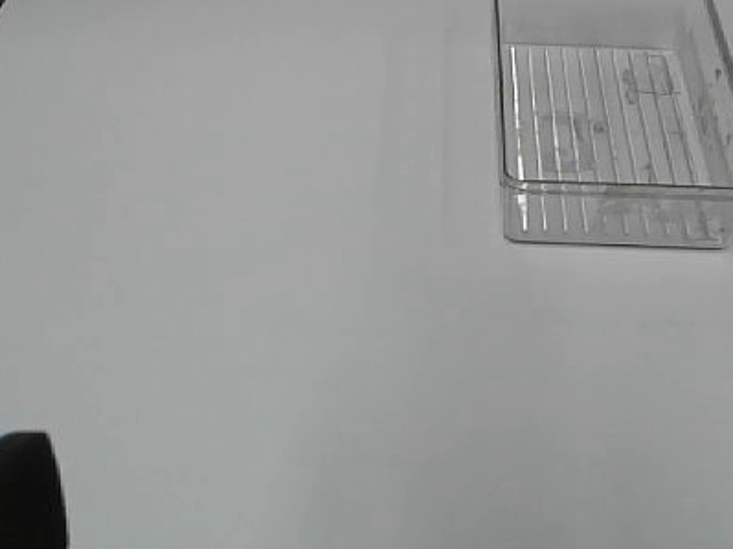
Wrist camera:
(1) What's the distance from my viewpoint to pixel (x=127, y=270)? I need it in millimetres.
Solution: The camera is 462mm from pixel (x=127, y=270).
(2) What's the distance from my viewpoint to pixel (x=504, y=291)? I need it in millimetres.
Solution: The camera is 450mm from pixel (x=504, y=291).
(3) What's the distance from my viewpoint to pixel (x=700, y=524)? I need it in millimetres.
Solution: The camera is 369mm from pixel (x=700, y=524).
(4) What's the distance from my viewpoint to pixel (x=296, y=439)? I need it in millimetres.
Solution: The camera is 399mm from pixel (x=296, y=439).
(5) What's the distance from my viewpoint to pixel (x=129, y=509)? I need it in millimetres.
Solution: The camera is 381mm from pixel (x=129, y=509).
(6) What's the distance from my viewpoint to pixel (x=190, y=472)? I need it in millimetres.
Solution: The camera is 390mm from pixel (x=190, y=472).
